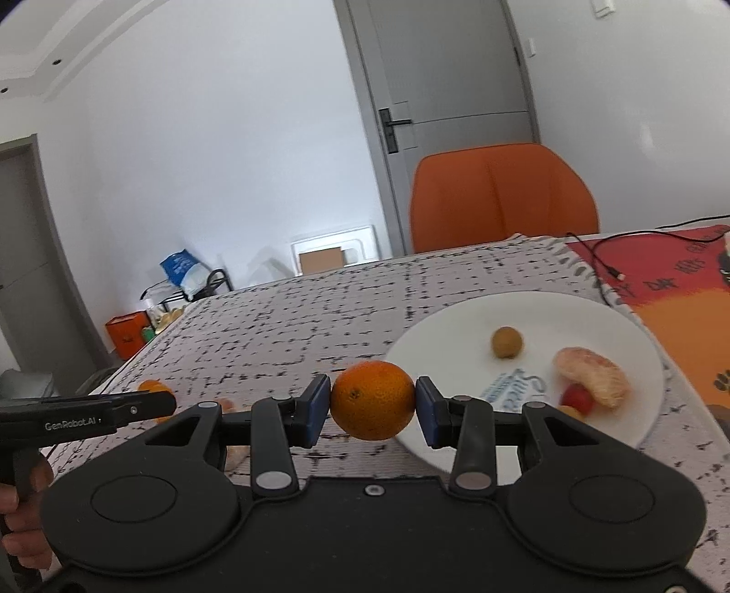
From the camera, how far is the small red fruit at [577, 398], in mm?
Approx. 184 mm.

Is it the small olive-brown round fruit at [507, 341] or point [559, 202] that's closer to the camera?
The small olive-brown round fruit at [507, 341].

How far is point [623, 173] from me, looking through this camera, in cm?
Approx. 85 cm.

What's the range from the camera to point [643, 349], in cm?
Approx. 18 cm.

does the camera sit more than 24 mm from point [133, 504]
Yep.

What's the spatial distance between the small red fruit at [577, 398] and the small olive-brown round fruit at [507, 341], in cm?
Approx. 9 cm.

